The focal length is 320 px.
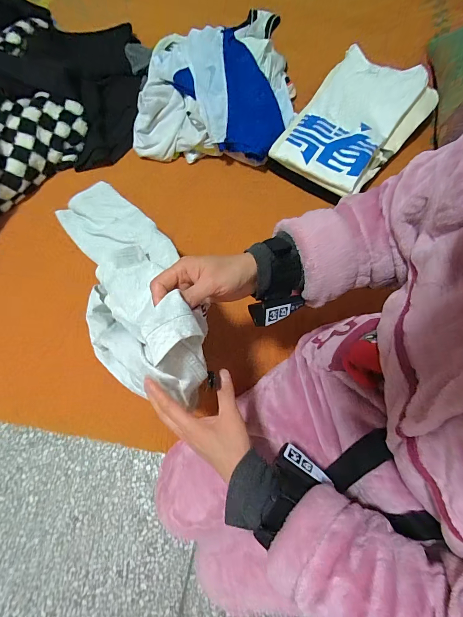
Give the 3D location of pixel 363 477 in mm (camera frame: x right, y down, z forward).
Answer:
(138, 177, 335)

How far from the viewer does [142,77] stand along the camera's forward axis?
0.747 metres

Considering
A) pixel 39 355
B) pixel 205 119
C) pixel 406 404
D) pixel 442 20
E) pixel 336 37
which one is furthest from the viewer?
pixel 336 37

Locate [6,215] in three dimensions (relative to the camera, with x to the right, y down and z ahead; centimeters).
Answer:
(-47.0, -19.5, 66.9)

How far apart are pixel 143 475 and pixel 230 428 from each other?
73.5 cm

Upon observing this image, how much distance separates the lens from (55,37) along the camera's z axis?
0.752 meters

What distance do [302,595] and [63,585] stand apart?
3.003ft

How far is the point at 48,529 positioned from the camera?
0.885 metres

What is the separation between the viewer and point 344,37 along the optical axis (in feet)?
3.483

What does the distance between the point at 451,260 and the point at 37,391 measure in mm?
624

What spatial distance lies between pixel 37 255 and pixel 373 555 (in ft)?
2.238

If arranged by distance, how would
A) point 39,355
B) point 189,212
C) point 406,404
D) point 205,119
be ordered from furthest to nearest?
point 189,212, point 205,119, point 39,355, point 406,404

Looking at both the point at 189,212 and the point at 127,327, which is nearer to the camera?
the point at 127,327

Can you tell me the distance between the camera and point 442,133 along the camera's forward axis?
2.272 feet

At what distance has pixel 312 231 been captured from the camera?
14.05 inches

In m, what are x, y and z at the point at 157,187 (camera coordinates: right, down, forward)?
(-0.173, -0.281, 0.745)

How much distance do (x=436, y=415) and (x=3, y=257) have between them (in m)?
0.708

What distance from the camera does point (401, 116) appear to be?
0.708 meters

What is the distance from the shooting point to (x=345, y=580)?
0.251 meters

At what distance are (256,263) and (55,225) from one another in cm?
51.6

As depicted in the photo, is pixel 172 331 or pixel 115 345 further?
pixel 115 345

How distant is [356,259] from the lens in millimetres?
368

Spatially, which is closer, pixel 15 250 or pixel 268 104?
pixel 15 250
